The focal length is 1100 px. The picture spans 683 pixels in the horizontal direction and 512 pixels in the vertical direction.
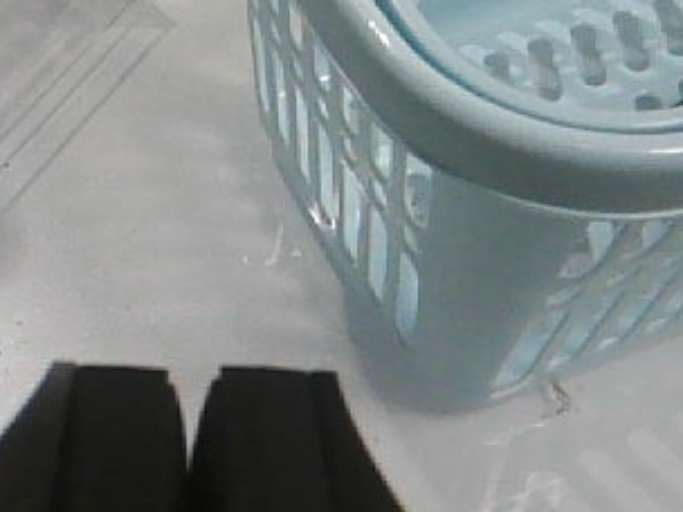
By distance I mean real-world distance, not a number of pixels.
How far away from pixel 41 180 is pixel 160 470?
37.4 centimetres

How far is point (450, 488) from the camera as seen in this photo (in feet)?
1.281

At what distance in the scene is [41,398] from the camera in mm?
104

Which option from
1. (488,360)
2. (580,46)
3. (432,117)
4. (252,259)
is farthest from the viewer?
(580,46)

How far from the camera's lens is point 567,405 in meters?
0.411

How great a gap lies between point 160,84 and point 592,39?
0.193m

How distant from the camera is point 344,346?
417 millimetres

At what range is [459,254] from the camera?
1.031 ft

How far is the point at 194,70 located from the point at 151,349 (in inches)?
5.63

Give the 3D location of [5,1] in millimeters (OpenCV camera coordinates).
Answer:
(-159, -122, 506)

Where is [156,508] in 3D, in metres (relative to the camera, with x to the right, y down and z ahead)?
(-0.015, 0.020, 0.089)

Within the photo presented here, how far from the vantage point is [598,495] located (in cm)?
39.4

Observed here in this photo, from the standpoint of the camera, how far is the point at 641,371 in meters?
0.421

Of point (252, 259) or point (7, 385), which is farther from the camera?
point (252, 259)

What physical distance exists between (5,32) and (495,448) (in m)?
0.285

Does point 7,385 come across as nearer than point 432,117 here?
No

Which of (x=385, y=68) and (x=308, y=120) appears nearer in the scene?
(x=385, y=68)

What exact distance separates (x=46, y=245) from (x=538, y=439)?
19.9 centimetres

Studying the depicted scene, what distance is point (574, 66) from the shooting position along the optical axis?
0.496 meters

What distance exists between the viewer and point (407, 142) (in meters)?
0.252

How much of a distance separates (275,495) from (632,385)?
34.4cm

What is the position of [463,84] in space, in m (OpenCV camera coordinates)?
(0.026, -0.038, 0.245)

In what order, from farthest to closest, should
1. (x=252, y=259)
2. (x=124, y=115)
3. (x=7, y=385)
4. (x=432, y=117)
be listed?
(x=124, y=115), (x=252, y=259), (x=7, y=385), (x=432, y=117)
